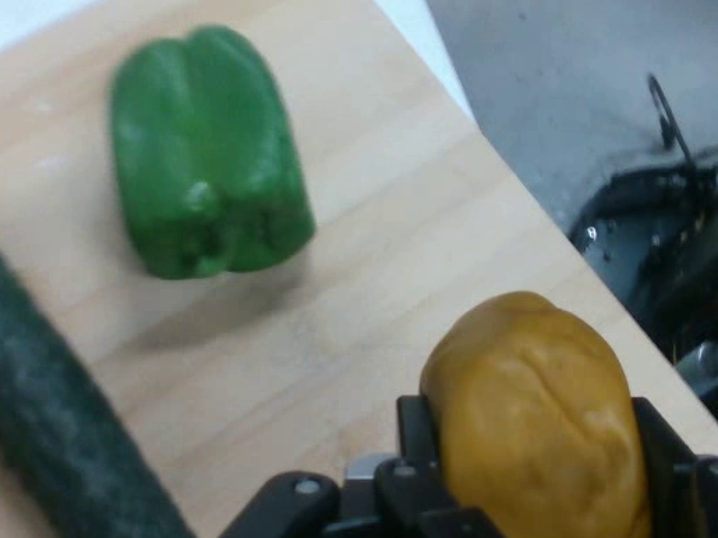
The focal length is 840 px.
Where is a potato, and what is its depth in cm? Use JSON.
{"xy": [540, 434], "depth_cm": 15.5}
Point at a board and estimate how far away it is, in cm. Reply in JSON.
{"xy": [356, 304], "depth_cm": 32.4}
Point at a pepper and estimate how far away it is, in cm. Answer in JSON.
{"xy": [205, 151], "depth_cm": 27.1}
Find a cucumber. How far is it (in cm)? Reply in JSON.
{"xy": [50, 434], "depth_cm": 26.8}
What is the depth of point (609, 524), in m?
0.15
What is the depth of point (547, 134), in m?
1.01
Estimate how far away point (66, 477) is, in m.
0.27
